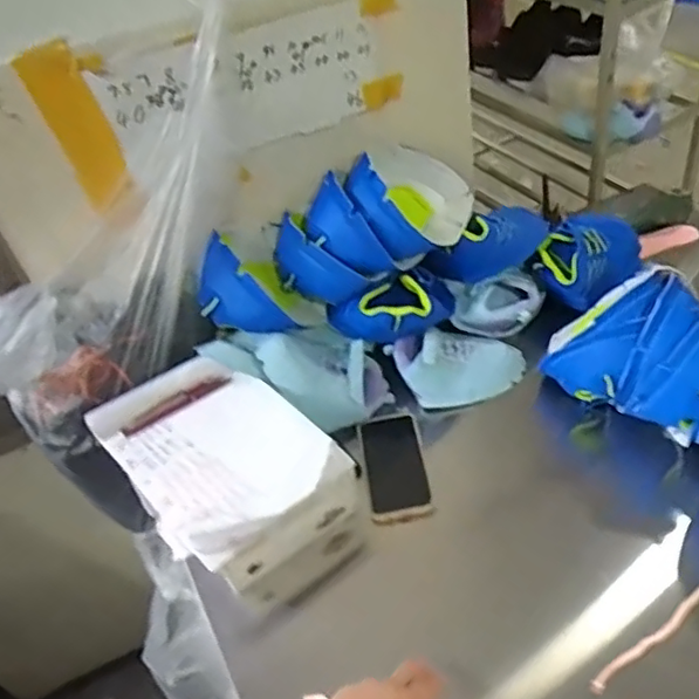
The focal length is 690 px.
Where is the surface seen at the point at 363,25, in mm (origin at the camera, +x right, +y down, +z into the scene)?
(21, -398, 914)

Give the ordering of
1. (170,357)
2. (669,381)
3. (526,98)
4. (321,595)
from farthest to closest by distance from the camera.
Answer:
(526,98) > (170,357) > (321,595) > (669,381)

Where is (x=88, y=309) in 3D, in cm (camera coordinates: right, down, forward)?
(-31.6, -4.4, 89.0)

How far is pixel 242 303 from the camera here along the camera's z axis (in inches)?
36.51

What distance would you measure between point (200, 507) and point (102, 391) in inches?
9.78

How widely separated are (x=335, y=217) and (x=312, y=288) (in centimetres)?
10.3

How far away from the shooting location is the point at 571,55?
144.9cm

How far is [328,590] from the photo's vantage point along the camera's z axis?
82.6 cm

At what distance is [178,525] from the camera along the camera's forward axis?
0.73m

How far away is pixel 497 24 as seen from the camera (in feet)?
5.53

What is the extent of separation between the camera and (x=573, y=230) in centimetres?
101.3

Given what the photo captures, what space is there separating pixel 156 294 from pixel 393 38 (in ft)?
1.47

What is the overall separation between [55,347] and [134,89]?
0.32 metres

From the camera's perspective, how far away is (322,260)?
36.97 inches

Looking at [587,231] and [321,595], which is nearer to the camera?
[321,595]

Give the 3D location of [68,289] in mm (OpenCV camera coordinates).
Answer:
(-333, -67, 877)

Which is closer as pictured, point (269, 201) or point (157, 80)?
point (157, 80)

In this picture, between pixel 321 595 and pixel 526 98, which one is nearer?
pixel 321 595

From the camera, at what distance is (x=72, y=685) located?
1445 mm

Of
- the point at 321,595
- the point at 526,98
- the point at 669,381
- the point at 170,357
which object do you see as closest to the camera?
the point at 669,381

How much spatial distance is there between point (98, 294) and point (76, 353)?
0.08 metres

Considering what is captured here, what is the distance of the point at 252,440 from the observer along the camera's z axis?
79.6 cm

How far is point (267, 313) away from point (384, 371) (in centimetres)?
17.5
